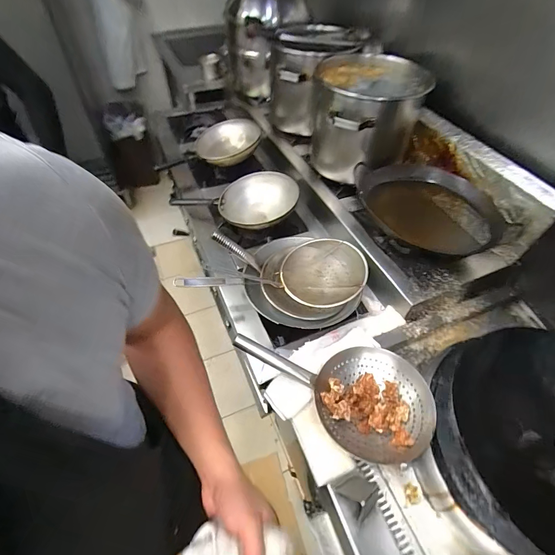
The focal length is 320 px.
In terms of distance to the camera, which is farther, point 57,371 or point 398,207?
point 398,207

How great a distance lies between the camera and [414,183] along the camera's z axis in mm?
1044

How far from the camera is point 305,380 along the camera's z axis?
69.8cm

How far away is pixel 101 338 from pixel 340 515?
22.12 inches

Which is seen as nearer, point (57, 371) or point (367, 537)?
point (57, 371)

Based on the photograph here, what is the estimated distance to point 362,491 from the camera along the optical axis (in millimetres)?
570

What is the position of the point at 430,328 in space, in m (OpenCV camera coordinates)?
(0.409, 0.136, 0.851)

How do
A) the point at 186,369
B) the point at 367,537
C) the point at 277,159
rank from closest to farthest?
the point at 186,369 → the point at 367,537 → the point at 277,159

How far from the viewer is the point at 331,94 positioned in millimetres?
943

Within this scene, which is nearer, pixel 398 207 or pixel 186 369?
pixel 186 369

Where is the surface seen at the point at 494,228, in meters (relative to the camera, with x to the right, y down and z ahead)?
(0.634, -0.142, 0.933)

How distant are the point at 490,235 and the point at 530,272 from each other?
0.144 meters

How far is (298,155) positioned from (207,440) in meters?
1.058

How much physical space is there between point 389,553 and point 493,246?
75.1 cm

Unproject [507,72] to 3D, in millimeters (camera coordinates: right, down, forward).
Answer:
(684, -609, 950)

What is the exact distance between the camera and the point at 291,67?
3.495 feet

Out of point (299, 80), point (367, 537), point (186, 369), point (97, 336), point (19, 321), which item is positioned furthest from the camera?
point (299, 80)

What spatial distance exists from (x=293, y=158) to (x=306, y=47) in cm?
34.8

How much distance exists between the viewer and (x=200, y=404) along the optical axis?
1.431ft

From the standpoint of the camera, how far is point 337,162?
1.173 metres

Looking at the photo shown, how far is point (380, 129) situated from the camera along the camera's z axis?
95.7 cm

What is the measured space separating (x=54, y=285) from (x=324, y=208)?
0.976 meters

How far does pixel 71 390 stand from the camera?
8.50 inches
